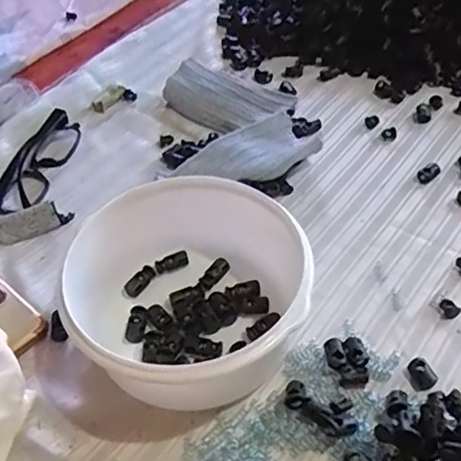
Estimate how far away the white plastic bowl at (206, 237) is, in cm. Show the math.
Endpoints: (60, 292), (311, 292)
True span ~ 17.6 cm
Span in the image = 311 - 60 = 251 px
Focal length ~ 580 px
Distance = focal length * true span / span in the image = 580 * 17.6 / 251 = 40.7 cm
